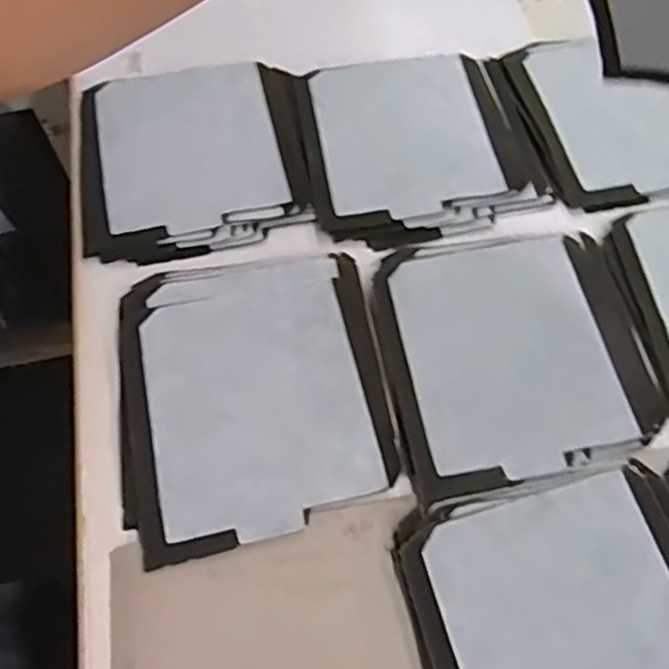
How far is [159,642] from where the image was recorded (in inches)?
12.66

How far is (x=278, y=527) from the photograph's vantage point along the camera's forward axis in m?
0.339

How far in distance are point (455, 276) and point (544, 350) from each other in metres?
0.066

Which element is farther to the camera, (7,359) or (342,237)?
(7,359)

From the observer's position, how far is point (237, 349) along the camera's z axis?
0.380 metres

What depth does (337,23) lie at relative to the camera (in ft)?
1.725

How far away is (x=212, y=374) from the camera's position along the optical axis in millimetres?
372

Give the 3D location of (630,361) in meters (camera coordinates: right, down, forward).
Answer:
(0.161, 0.015, 0.381)

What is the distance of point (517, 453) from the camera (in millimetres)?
356

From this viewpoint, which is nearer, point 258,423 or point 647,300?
point 258,423

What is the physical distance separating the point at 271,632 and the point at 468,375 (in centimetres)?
16.0

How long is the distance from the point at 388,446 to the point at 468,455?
41 mm

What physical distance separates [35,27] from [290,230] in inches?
7.06

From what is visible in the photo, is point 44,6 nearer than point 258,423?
Yes

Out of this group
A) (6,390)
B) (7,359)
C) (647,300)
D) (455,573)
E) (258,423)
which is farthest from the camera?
(6,390)

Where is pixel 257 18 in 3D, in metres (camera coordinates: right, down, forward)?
(-0.058, -0.238, 0.524)

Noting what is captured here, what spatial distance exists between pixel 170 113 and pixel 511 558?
339mm

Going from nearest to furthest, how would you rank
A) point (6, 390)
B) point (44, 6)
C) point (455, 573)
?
point (44, 6), point (455, 573), point (6, 390)

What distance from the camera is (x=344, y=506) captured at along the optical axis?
349mm

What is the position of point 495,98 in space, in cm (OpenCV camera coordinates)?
(11.0, -16.1, 47.1)

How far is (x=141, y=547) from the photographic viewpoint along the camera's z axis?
13.45 inches

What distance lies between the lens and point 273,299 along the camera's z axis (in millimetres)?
395

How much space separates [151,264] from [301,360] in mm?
110
